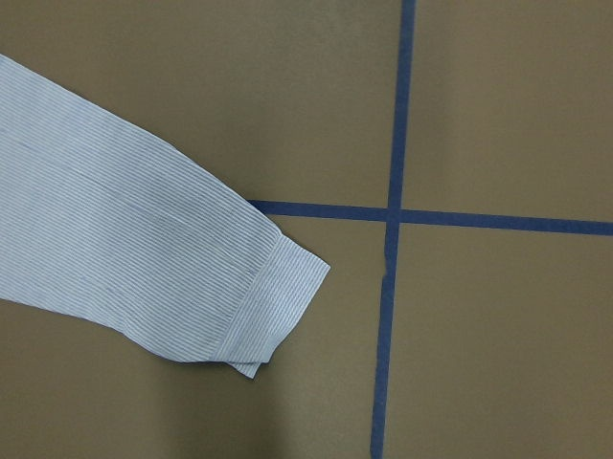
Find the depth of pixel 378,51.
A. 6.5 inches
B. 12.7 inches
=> B
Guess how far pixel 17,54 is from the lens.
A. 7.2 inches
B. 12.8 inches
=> B
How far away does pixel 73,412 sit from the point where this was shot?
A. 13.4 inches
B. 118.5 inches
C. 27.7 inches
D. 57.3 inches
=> A
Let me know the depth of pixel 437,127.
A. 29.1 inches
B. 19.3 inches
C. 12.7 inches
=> C
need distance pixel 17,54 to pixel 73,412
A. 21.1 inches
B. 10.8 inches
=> B
